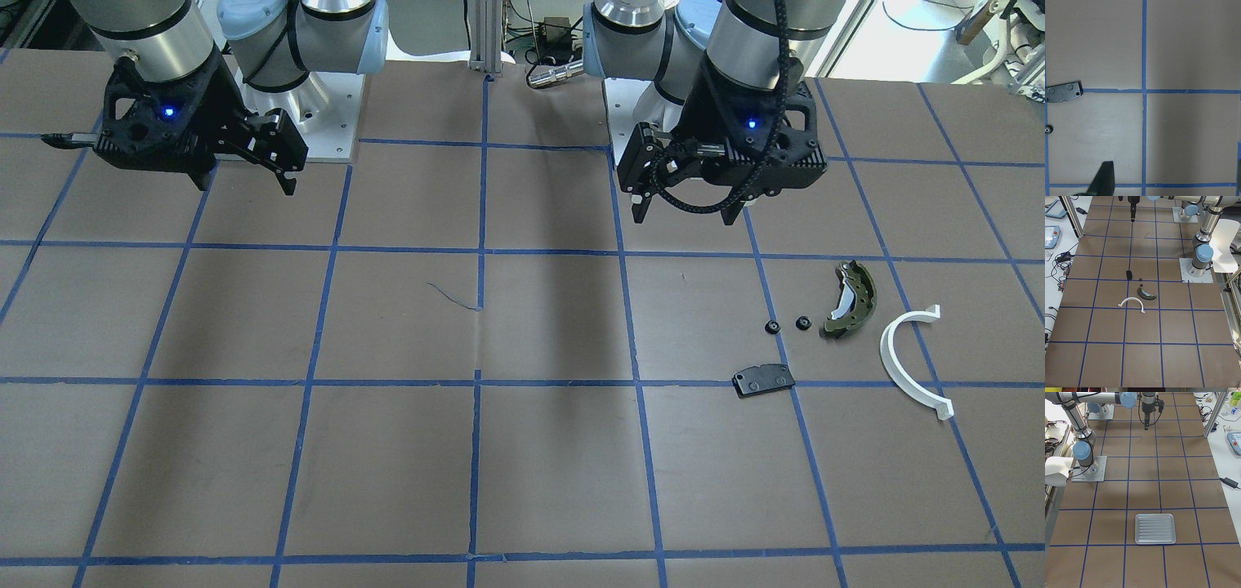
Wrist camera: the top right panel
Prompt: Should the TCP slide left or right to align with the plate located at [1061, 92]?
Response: left

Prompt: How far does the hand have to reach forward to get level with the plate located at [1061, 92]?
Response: 32.3 centimeters

